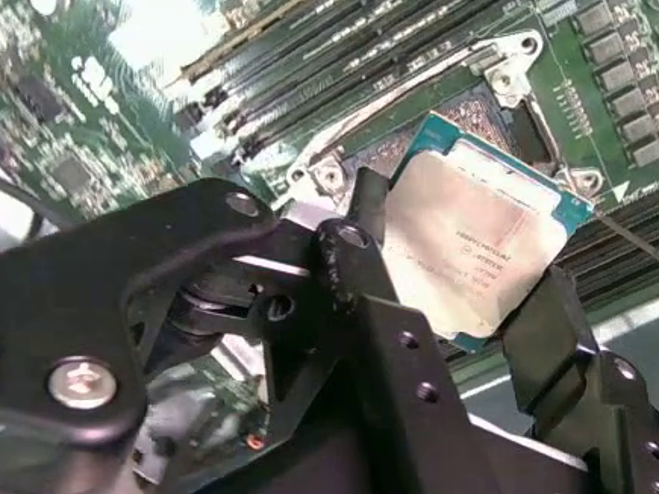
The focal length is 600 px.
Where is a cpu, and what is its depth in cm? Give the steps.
Pixel: (480, 246)
Opposite edges: (388, 193), (536, 282)
Size in the image = sqrt((536 - 388)^2 + (282 - 193)^2) = 173 px
Actual size: about 4.4 cm
Depth = focal length * actual size / size in the image = 600 * 4.4 / 173 = 15.3 cm
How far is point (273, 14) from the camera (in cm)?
19.5
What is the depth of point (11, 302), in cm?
6.7
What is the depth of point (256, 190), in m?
0.229
